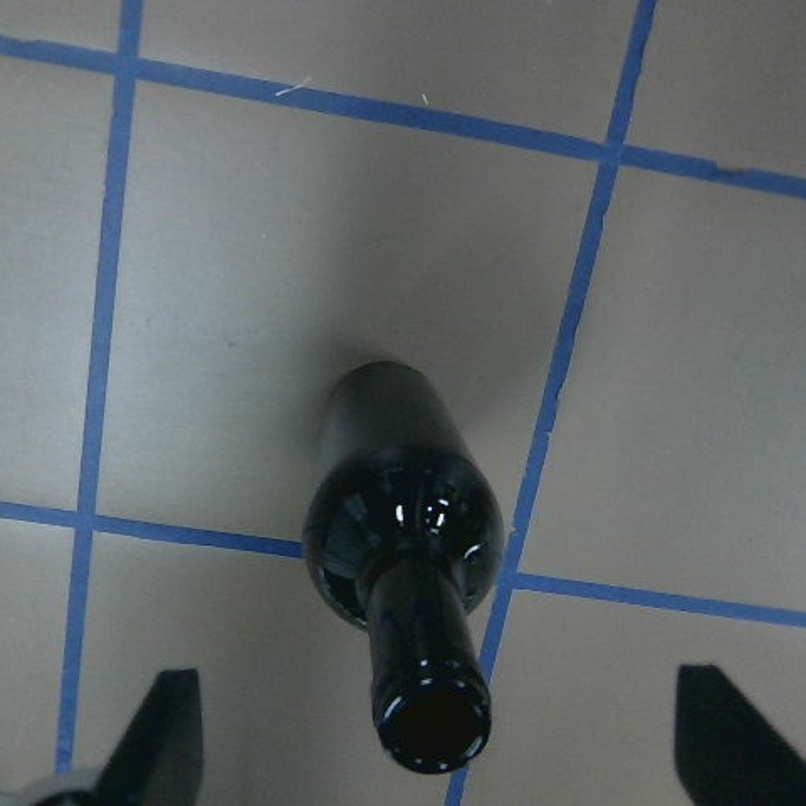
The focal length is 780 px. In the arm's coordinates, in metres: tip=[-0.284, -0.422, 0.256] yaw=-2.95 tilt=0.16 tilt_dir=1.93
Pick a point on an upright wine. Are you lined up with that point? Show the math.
Upright wine: at (412, 504)
Going straight down, the gripper lands at: (401, 504)
Offset right in the picture ≈ 0.004 m
Offset up in the picture ≈ -0.001 m
Picture right, in the arm's axes = (cos(yaw), sin(yaw)) = (cos(-2.95), sin(-2.95)) = (-0.982, -0.190)
Picture up, in the arm's axes = (-sin(yaw), cos(yaw)) = (0.190, -0.982)
Move = offset right × picture right + offset up × picture up = 0.004 × (-0.982, -0.190) + (-0.001) × (0.190, -0.982) = (-0.004, 0.000) m
New position = tip + move = (-0.284, -0.422) + (-0.004, 0.000) = (-0.288, -0.422) m
Distance to move = √((-0.004)² + 0.000²) = 0.004 m
Lined up (within 0.02 m)? 0.004 < 0.02, so yes
